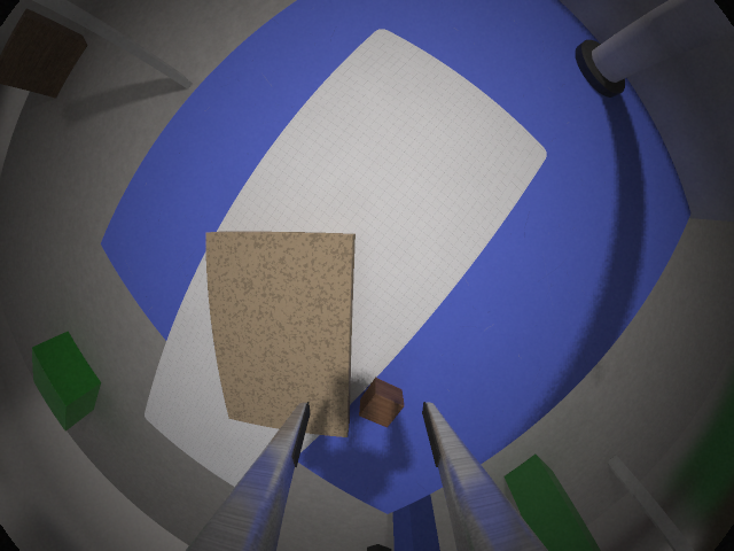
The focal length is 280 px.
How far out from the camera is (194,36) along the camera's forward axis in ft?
3.067

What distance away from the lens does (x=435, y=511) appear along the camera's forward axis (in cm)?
144.8

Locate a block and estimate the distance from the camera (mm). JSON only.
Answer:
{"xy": [381, 403], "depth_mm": 265}

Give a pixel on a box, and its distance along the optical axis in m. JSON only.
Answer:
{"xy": [283, 325], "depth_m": 0.259}

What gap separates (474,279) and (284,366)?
218 mm

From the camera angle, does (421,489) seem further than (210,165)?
Yes

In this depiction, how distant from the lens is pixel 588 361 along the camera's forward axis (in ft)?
0.954

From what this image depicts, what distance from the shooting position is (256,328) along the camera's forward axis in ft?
0.857

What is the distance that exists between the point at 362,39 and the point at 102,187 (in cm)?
190.3

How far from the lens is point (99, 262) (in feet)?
3.907

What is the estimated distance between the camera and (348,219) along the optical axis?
269 mm

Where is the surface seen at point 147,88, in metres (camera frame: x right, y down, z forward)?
(-1.305, -1.107, 0.994)

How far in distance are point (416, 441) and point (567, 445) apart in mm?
1965

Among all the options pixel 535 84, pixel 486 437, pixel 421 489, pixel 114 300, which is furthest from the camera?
pixel 114 300

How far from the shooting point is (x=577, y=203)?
0.255 m

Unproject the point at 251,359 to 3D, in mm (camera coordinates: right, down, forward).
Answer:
(-123, 90, 268)

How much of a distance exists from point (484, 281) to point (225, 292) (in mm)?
271

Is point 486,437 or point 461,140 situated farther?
point 486,437

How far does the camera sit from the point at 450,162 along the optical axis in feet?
0.836
